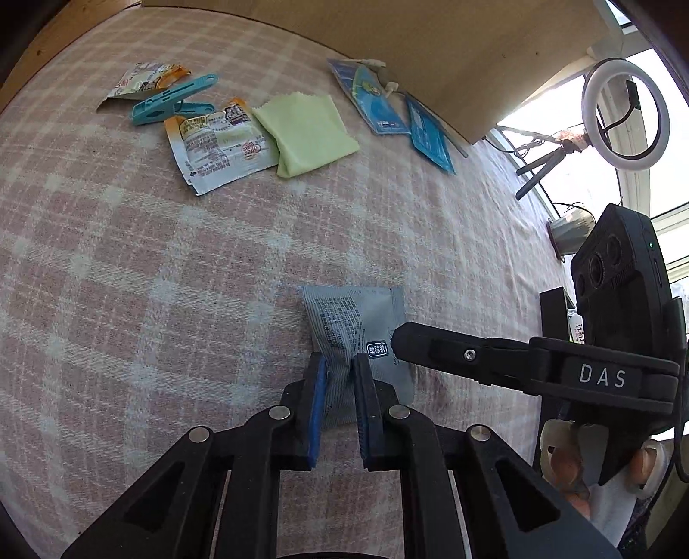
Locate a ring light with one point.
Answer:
[625, 116]

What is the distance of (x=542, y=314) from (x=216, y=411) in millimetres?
450

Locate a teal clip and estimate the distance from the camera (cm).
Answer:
[172, 100], 9.7 cm

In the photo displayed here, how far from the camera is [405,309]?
0.169 m

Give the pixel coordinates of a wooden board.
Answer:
(431, 38)

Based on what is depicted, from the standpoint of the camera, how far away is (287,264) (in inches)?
5.25

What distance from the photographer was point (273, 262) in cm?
12.9

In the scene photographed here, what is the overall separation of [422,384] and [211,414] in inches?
5.11

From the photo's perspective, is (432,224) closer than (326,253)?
No

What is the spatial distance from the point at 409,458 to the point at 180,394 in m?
0.093

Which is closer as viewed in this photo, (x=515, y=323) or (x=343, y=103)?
(x=343, y=103)

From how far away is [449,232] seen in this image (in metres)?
0.221

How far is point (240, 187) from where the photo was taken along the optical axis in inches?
5.09

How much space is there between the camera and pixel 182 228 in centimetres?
10.8

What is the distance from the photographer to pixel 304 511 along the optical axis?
103 mm

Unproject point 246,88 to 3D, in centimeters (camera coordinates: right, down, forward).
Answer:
(-7.0, -15.2, 14.5)

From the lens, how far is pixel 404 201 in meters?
0.198

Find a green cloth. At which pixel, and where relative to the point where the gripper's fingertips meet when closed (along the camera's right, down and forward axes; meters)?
[306, 132], offset (-0.022, -0.140, 0.021)

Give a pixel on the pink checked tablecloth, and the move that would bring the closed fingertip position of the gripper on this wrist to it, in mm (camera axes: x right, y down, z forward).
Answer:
(128,266), offset (-95, -46, -40)

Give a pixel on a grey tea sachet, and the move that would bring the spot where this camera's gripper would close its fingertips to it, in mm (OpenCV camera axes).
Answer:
[352, 317], offset (7, -21, 8)

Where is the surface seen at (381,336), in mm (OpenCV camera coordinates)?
(23, 25, 145)

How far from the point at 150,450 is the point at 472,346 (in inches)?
5.73

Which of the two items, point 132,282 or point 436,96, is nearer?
point 132,282
